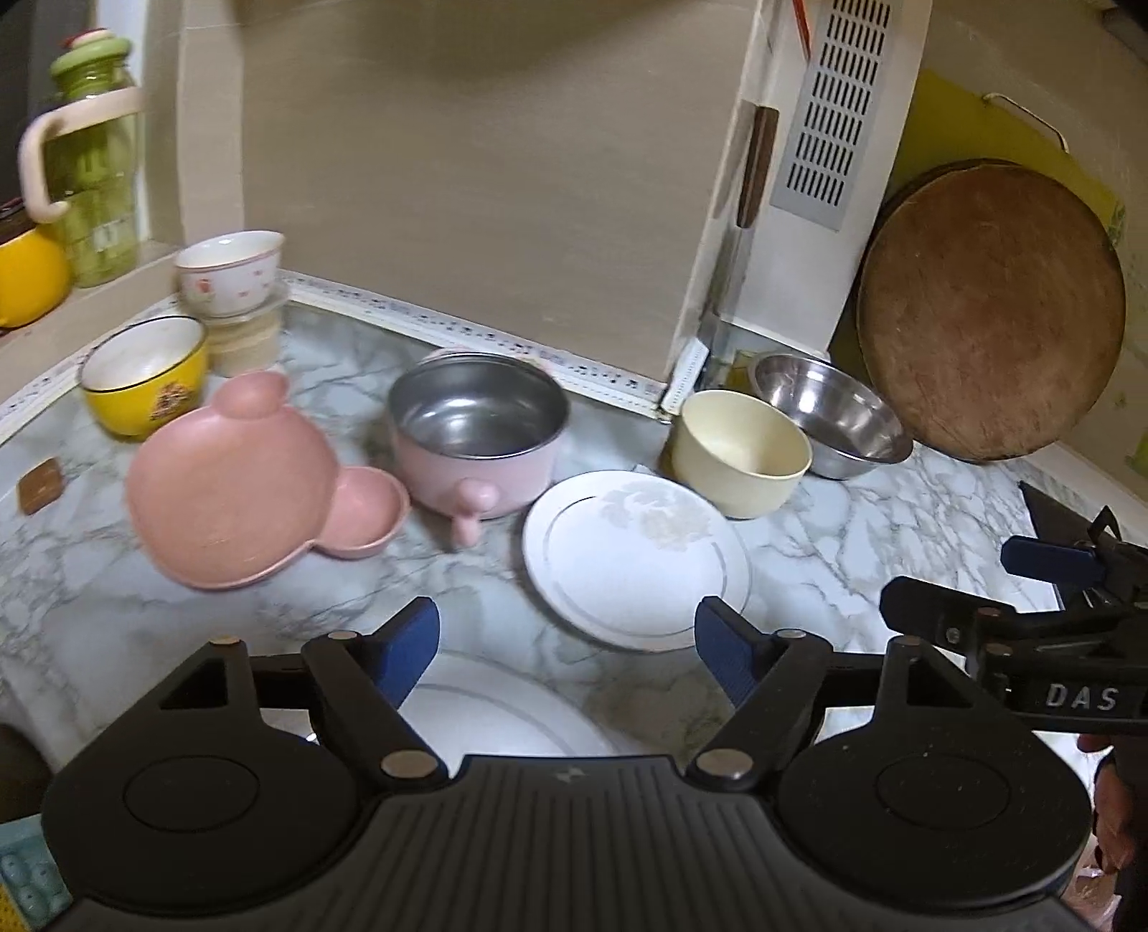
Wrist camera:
[INFO] estimated width of the smaller matching plate at (x=623, y=555) (mm): 155
[INFO] the yellow bowl at (x=133, y=399) → the smaller matching plate at (x=623, y=555) length (mm): 392
[INFO] the smaller matching plate at (x=623, y=555) camera depth (mm): 361
